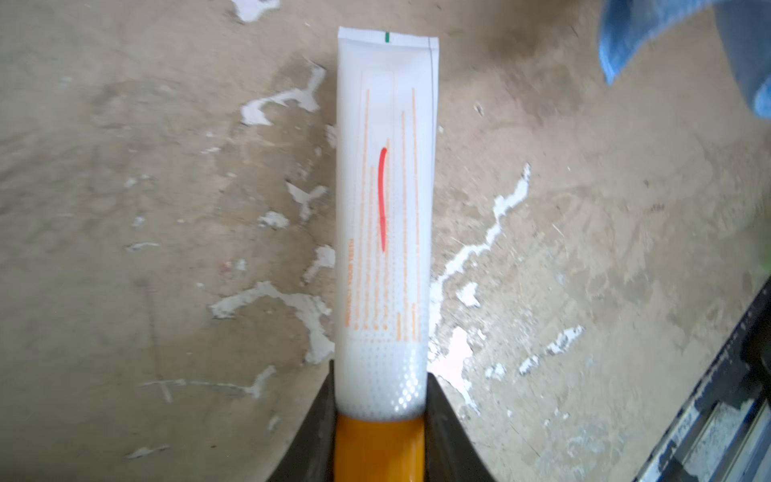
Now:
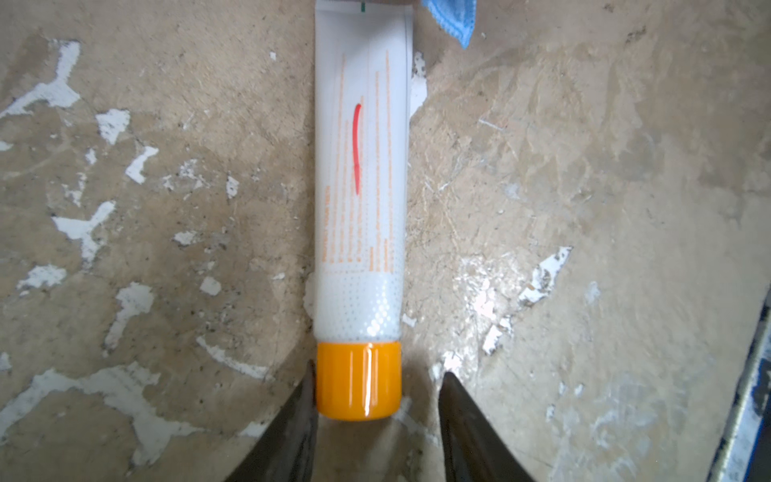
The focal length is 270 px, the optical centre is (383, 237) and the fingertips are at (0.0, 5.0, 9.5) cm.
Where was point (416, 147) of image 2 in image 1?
[512, 227]
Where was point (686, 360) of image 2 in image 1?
[629, 423]
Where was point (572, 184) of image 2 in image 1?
[594, 288]
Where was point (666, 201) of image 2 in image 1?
[645, 321]
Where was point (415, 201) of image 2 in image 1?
[503, 261]
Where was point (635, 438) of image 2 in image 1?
[589, 458]
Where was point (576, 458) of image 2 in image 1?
[553, 456]
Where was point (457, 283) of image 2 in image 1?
[514, 323]
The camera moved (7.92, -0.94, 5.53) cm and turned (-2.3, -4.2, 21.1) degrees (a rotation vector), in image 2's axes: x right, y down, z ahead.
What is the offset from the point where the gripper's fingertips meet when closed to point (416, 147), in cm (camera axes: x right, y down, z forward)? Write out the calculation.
In image 1: (512, 227)
Lens distortion: small
With the camera's turn undone = (512, 227) rotated by (2.3, 4.2, -21.1) degrees = (523, 164)
Disparity in x = 523 − 416 = 107 px
Pixels from centre = 523 − 383 = 140 px
Depth = (focal length × move right − pixels from centre × move ahead) / disparity = (270 × 7.92 − 140 × 5.53) / 107 = (2138.4 − 774.2) / 107 = 1364.2 / 107 = 12.7 cm
Right of the camera ≈ 1.6 cm
Down from the camera ≈ -4.0 cm
From the fingertips = (right, down, depth) − fingertips = (1.6, -4.0, 12.7) − (0.0, 5.0, 9.5) = (1.6, -9.0, 3.2) cm
Between the fingers? no
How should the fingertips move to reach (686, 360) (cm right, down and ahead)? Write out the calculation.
In image 1: (629, 423)
Lens distortion: small, but non-square pixels can throw off triangulation
Estimated depth ≈ 11.7 cm
Right of the camera ≈ 13.2 cm
Down from the camera ≈ 5.0 cm
From the fingertips = (right, down, depth) − fingertips = (13.2, 5.0, 11.7) − (0.0, 5.0, 9.5) = (13.2, 0.0, 2.2) cm
Between the fingers? no
